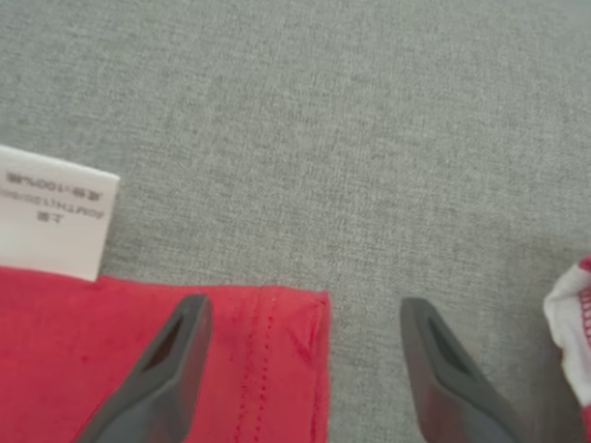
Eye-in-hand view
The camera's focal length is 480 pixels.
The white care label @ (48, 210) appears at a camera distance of 11 centimetres.
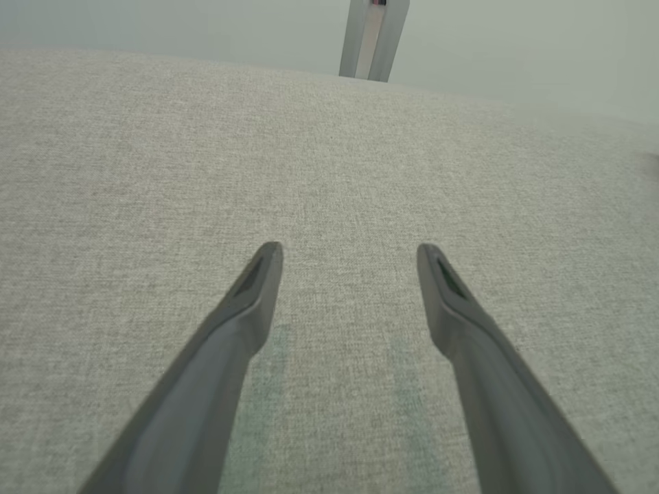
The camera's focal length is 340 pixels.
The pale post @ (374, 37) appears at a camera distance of 57 centimetres.
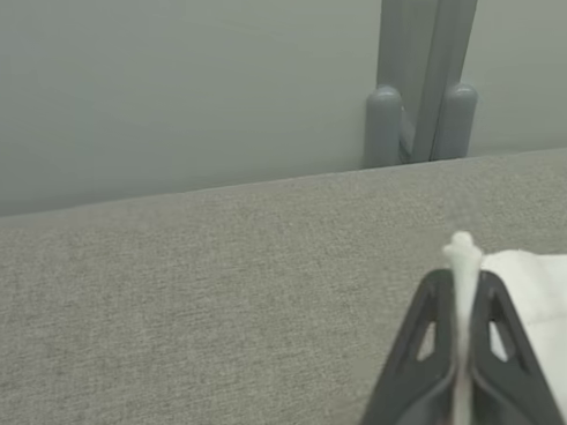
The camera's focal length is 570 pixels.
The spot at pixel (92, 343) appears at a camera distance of 26 centimetres.
